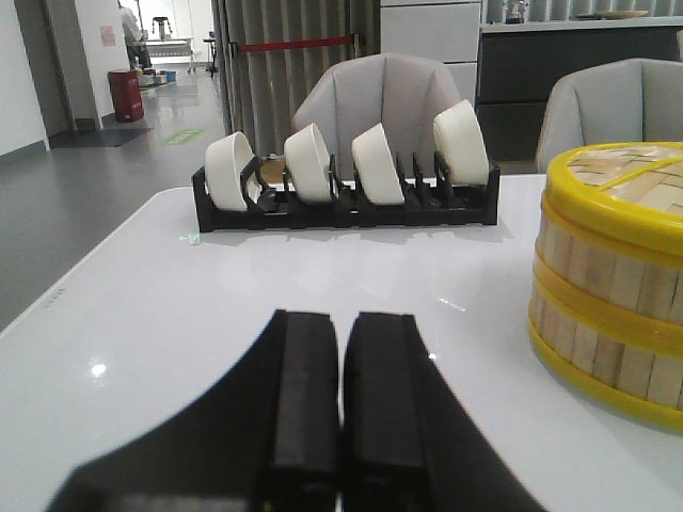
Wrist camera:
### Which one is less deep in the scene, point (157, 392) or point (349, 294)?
Point (157, 392).

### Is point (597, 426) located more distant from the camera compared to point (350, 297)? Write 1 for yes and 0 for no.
0

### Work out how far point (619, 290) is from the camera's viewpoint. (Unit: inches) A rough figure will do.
14in.

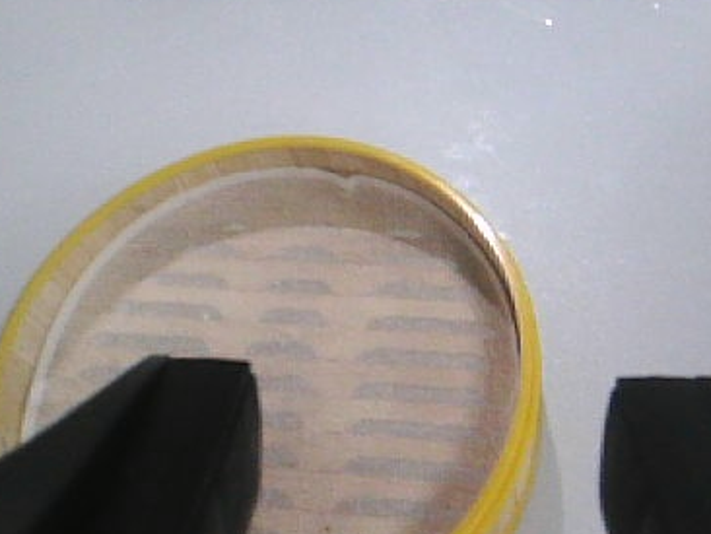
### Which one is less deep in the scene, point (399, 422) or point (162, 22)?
Point (399, 422).

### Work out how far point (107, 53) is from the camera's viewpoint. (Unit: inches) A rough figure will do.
22in.

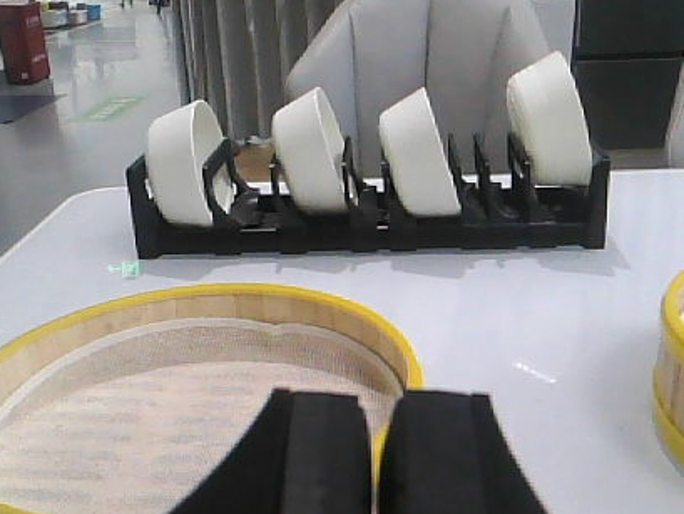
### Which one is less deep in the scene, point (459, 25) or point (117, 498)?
Point (117, 498).

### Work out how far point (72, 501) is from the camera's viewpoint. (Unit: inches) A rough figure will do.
15in.

